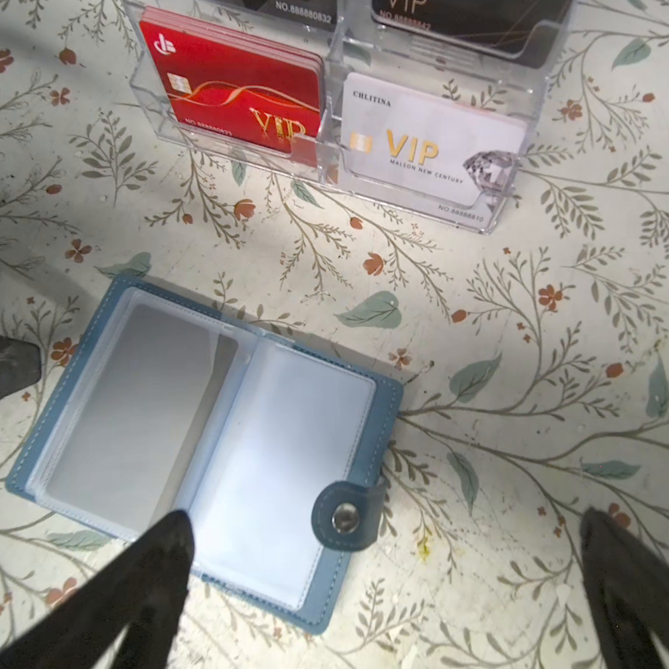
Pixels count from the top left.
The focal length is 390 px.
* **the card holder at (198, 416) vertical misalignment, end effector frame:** Down: 35 millimeters
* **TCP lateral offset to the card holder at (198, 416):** Left: 86 millimeters
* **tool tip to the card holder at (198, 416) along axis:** 80 millimeters
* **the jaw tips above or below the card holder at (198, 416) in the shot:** Below
